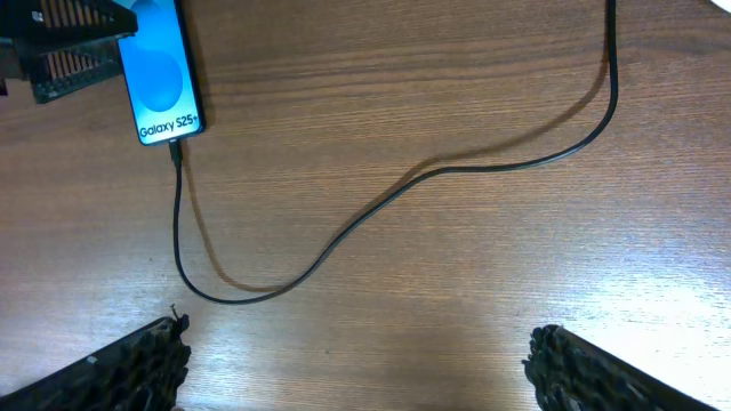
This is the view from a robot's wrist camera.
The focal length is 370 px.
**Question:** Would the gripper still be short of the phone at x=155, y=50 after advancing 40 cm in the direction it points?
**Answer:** No.

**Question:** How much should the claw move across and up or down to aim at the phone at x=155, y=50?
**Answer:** Left by 19.6 cm / up by 6.0 cm.

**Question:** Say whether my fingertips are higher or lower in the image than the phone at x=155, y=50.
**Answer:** Lower.

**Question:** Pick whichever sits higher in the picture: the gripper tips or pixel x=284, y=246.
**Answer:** Pixel x=284, y=246.

